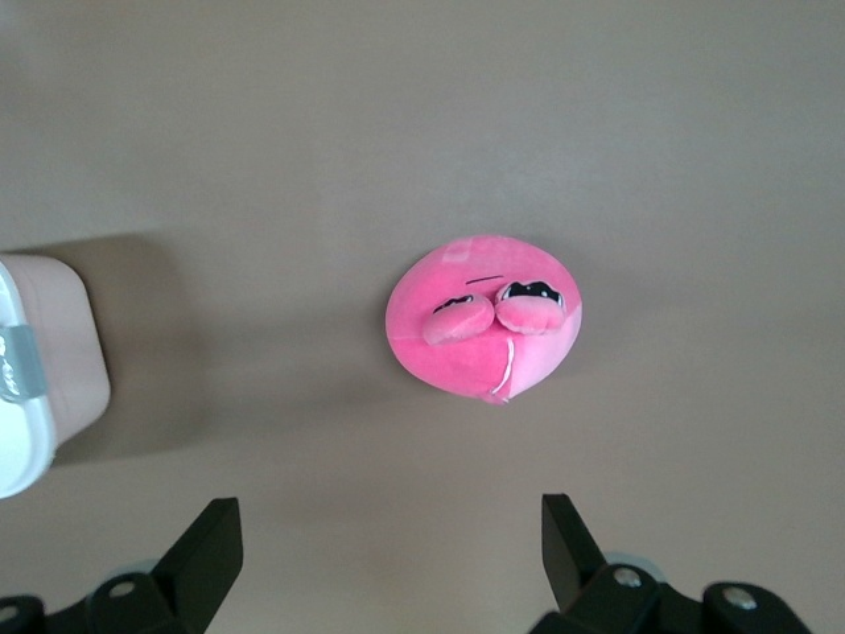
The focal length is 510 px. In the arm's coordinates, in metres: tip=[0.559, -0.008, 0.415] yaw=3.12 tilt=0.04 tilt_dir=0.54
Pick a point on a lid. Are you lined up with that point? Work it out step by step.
Lid: at (28, 436)
Spot straight below the gripper: (422, 339)
Error right in the image ≈ -0.349 m
Error up in the image ≈ -0.078 m
Image right, in the arm's axes = (cos(yaw), sin(yaw)) = (cos(3.12), sin(3.12)) = (-1.000, 0.022)
Image up, in the arm's axes = (-sin(yaw), cos(yaw)) = (-0.022, -1.000)
Move = error right * image right + error up * image up = -0.349 * (-1.000, 0.022) + (-0.078) * (-0.022, -1.000) = (0.351, 0.070) m
New position = tip + move = (0.559, -0.008) + (0.351, 0.070) = (0.910, 0.062) m
Length of the move = sqrt(0.351^2 + 0.070^2) = 0.358 m
Lined up (within 0.02 m)? 0.358 >= 0.02, so no
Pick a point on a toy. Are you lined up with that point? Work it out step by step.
Toy: at (482, 317)
Spot straight below the gripper: (422, 339)
Error right in the image ≈ 0.049 m
Error up in the image ≈ 0.027 m
Image right, in the arm's axes = (cos(yaw), sin(yaw)) = (cos(3.12), sin(3.12)) = (-1.000, 0.022)
Image up, in the arm's axes = (-sin(yaw), cos(yaw)) = (-0.022, -1.000)
Move = error right * image right + error up * image up = 0.049 * (-1.000, 0.022) + 0.027 * (-0.022, -1.000) = (-0.050, -0.026) m
New position = tip + move = (0.559, -0.008) + (-0.050, -0.026) = (0.509, -0.034) m
Length of the move = sqrt((-0.050)^2 + (-0.026)^2) = 0.056 m
Lined up (within 0.02 m)? 0.056 >= 0.02, so no
